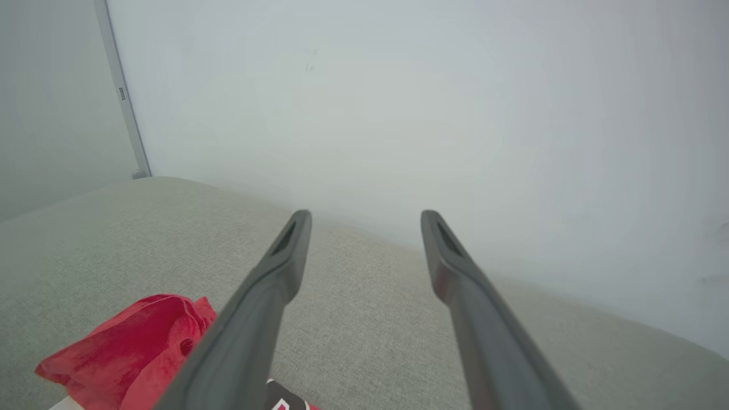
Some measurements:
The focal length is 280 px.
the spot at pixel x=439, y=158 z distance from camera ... 53 cm.
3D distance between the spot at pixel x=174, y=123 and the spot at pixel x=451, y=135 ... 82 cm.
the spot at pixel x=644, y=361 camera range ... 29 cm.
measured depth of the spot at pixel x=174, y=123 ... 84 cm.
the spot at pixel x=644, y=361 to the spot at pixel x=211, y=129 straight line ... 97 cm.
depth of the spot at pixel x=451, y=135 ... 50 cm.
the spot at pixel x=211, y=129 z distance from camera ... 78 cm.
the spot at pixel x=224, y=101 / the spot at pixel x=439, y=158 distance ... 57 cm.
